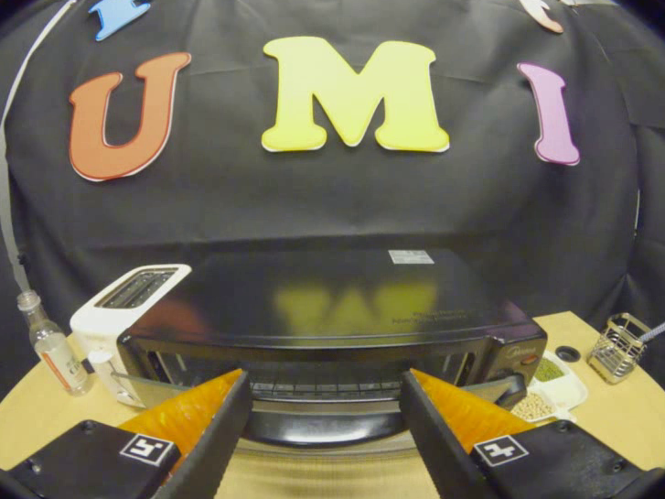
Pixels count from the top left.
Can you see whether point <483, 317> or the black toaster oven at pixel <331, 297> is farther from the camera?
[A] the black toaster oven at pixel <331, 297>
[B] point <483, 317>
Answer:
[A] the black toaster oven at pixel <331, 297>
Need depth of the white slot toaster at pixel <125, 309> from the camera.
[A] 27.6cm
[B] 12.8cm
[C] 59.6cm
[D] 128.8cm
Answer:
[A] 27.6cm
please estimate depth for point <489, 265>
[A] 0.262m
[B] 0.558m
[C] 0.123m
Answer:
[B] 0.558m
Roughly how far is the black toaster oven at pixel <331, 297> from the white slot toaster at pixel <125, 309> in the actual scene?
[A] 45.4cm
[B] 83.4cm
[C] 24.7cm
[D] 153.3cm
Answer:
[C] 24.7cm
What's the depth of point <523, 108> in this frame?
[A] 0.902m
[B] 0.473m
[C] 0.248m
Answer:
[B] 0.473m
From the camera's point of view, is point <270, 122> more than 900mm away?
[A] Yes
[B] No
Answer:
[B] No
